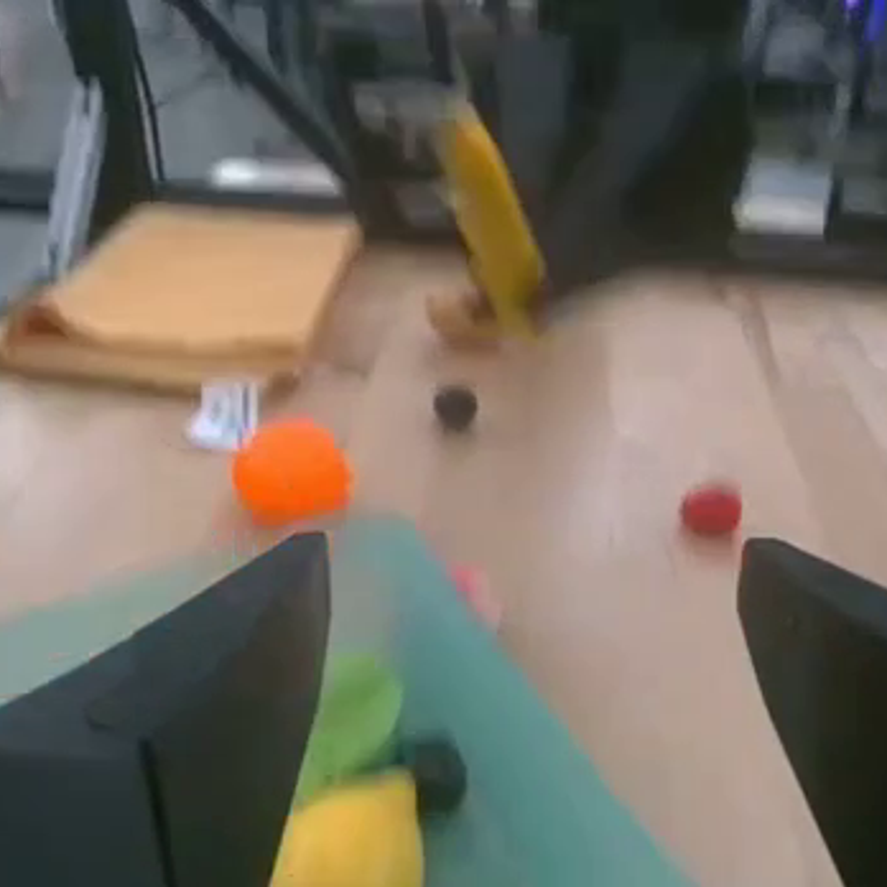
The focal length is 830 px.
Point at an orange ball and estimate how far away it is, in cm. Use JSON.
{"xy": [289, 472], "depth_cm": 35.9}
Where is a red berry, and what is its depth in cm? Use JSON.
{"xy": [714, 508], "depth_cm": 37.5}
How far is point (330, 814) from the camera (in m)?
0.212
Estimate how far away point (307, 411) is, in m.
0.453
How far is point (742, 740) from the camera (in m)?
0.286
